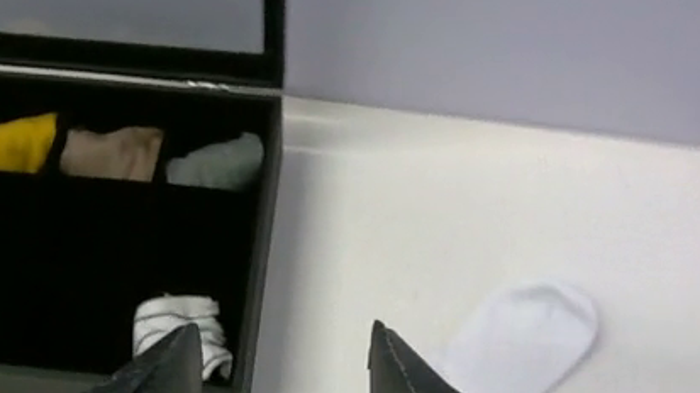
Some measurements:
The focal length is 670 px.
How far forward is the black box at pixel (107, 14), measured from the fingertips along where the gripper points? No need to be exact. About 37 cm.
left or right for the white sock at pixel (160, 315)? Left.
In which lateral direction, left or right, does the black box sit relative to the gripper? Left.
